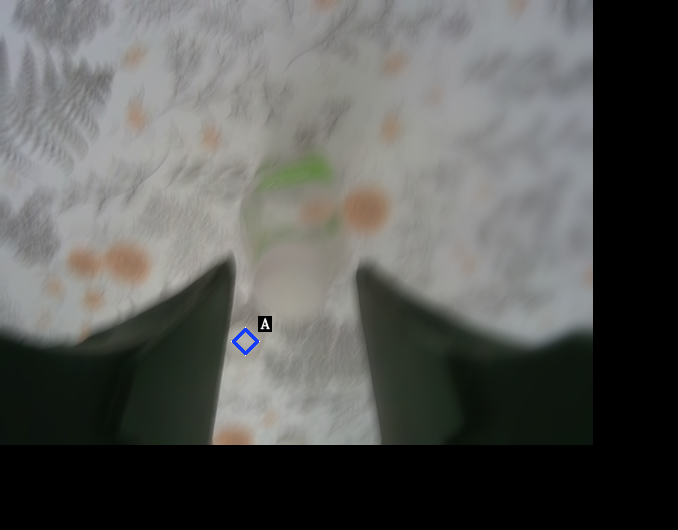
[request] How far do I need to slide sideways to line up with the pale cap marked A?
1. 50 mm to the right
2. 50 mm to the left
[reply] 2.
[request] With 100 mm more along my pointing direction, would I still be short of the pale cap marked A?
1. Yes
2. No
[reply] 2.
